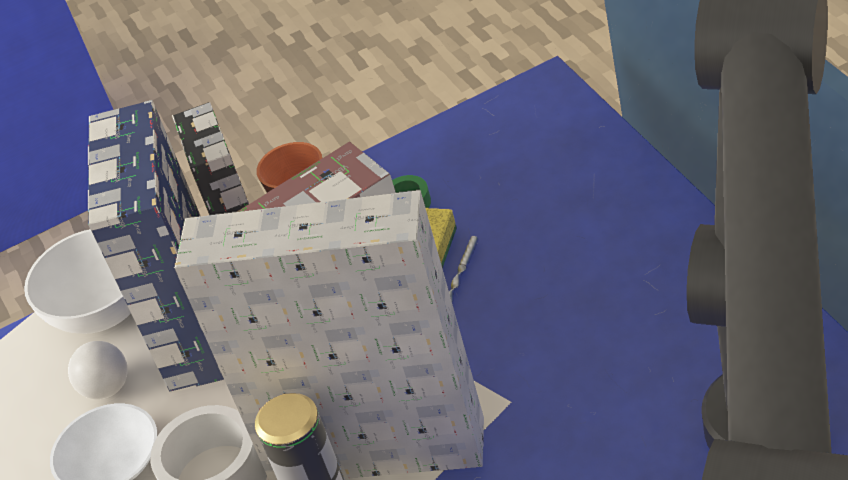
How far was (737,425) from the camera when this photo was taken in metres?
0.972

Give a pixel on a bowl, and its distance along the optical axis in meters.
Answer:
(75, 287), 1.672 meters

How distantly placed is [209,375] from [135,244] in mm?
185

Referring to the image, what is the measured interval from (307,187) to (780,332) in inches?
20.58

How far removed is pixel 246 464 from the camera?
4.636ft

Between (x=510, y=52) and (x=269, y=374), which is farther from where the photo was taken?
(x=510, y=52)

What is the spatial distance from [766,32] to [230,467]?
59.7 cm

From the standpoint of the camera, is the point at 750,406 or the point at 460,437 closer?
the point at 750,406

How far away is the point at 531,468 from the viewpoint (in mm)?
1401

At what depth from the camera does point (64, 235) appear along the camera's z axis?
3.135 metres

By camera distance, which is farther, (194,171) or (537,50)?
(537,50)

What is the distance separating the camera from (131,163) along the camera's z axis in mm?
1441

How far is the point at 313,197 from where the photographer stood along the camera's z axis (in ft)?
4.535

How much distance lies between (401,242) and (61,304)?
1.861 feet

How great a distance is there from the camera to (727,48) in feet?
3.857

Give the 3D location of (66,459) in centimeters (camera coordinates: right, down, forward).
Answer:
(-33.4, 20.5, 150.2)

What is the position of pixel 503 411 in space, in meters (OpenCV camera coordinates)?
(0.072, 0.155, 1.453)

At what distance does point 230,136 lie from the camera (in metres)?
3.250
